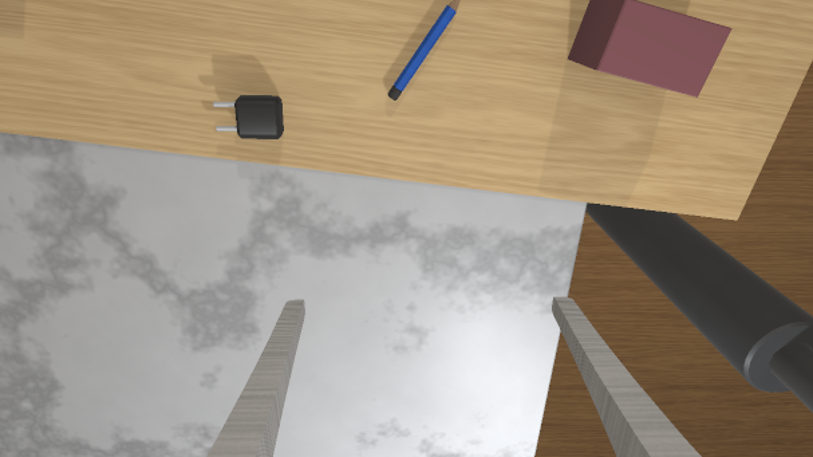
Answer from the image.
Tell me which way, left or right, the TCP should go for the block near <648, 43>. right
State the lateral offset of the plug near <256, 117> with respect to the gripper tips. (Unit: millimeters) 111 millimeters left
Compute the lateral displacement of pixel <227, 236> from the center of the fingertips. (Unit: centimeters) 15.4 centimeters left
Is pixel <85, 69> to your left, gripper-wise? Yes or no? yes
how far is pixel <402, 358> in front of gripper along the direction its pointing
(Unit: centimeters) 30.7 centimeters
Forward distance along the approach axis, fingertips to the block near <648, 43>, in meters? 0.253 meters
